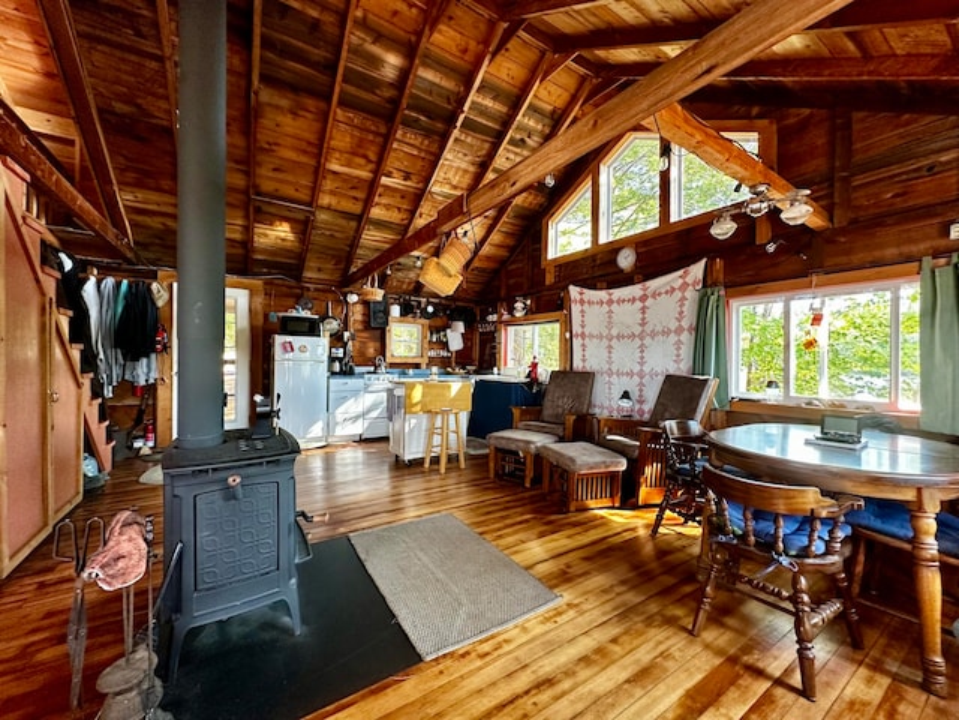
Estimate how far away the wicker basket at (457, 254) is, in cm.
310.2
